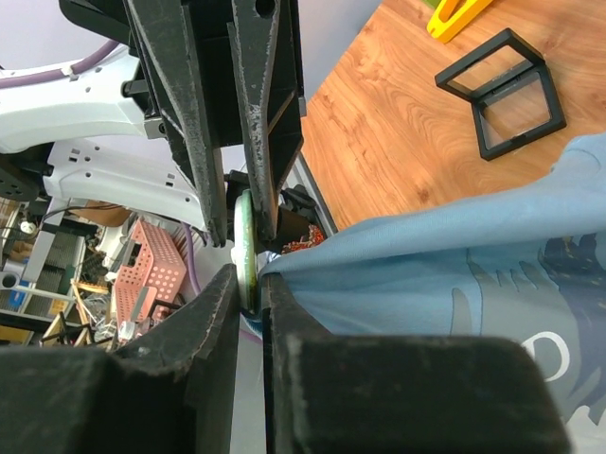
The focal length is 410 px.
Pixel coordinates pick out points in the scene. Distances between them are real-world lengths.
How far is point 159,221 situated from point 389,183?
754mm

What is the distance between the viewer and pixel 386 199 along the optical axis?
1.604ft

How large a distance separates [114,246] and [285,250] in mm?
1033

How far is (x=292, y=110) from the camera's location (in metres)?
0.18

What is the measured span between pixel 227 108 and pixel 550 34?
1.175 ft

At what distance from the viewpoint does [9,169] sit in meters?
0.37

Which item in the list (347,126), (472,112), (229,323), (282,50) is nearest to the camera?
(229,323)

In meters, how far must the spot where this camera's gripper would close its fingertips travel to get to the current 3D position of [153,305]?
0.73

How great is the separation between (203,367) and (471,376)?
0.06m

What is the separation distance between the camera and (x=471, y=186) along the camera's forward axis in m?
0.41

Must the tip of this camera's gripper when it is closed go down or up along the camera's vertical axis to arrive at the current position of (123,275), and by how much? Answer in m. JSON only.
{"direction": "down", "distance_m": 0.113}

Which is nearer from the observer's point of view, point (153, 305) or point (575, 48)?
point (575, 48)

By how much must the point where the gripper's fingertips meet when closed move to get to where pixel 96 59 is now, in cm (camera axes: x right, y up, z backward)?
(-14.6, 15.1, -16.0)

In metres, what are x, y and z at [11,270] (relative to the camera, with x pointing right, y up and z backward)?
(-0.575, -0.086, -0.751)

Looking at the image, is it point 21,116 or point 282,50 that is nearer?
point 282,50

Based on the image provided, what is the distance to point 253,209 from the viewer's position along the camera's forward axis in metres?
0.14

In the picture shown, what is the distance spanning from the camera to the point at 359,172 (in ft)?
1.79

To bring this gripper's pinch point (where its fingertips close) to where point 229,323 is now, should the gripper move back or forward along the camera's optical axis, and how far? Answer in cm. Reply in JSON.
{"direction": "back", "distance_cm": 3.8}

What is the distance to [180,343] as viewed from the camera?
3.02 inches

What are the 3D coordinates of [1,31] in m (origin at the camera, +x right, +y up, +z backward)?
(-0.460, 0.299, -0.574)

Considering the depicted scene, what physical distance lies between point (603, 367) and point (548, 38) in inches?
12.15

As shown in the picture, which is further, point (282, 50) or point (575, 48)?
point (575, 48)

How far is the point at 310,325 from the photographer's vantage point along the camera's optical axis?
0.09m

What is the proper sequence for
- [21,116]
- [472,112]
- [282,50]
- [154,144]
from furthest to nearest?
[154,144] → [472,112] → [21,116] → [282,50]

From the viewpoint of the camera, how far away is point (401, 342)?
0.115 ft

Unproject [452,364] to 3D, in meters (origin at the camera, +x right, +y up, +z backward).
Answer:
(0.012, -0.011, -0.034)

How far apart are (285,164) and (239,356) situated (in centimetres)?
50.7
